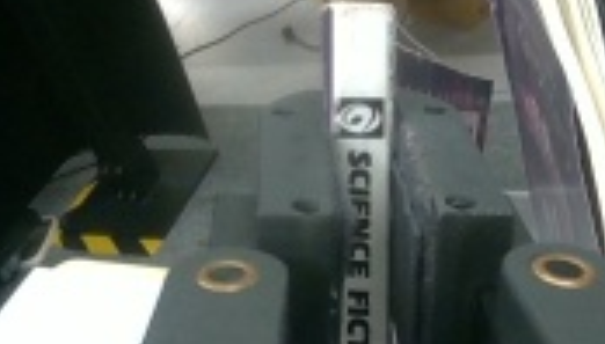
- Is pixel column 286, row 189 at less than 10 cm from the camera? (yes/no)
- Yes.
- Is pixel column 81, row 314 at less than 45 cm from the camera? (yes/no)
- No.
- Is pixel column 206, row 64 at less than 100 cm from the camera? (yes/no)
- No.
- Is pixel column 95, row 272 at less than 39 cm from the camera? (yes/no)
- No.
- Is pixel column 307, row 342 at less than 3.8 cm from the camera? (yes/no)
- No.
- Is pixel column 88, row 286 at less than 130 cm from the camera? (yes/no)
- Yes.
